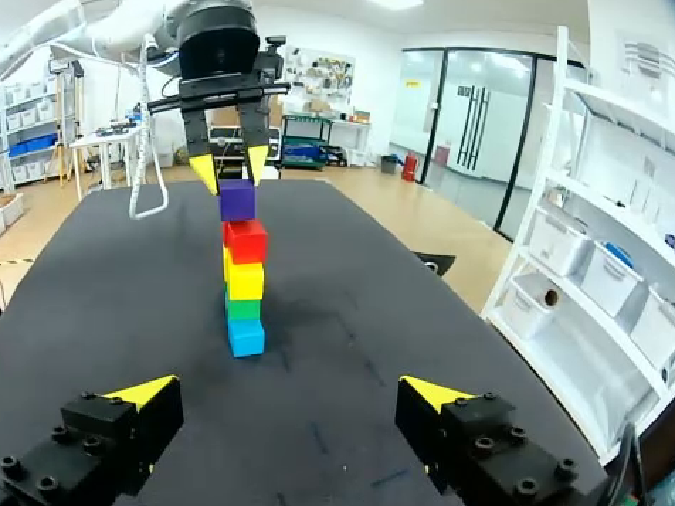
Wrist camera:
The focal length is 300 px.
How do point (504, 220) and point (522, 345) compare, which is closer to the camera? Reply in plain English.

In the depth comparison of point (504, 220) and point (522, 345), the closer one is point (522, 345).

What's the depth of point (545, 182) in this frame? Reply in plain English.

The camera's distance to point (545, 182) comes out to 1.15 m.

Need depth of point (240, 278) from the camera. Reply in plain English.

Along the camera's viewing axis, point (240, 278) is 0.25 m out.

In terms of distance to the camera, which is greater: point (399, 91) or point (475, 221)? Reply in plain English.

Out of point (399, 91) and point (475, 221), the one further from the camera is point (399, 91).

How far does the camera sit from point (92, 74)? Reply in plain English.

Point (92, 74) is at a depth of 2.55 m.

